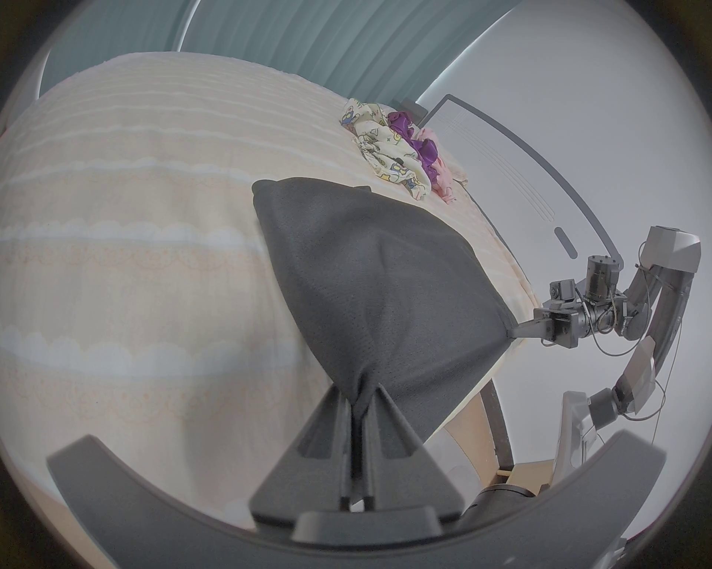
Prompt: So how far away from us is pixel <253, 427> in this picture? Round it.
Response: Close to 0.07m.

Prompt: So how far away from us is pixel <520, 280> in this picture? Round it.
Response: Close to 0.69m.

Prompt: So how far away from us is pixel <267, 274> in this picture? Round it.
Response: Close to 0.11m.

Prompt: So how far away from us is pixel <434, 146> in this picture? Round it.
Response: Close to 0.38m.

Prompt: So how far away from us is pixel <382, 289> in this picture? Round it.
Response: Close to 0.13m.

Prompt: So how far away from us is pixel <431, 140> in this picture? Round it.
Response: Close to 0.37m.

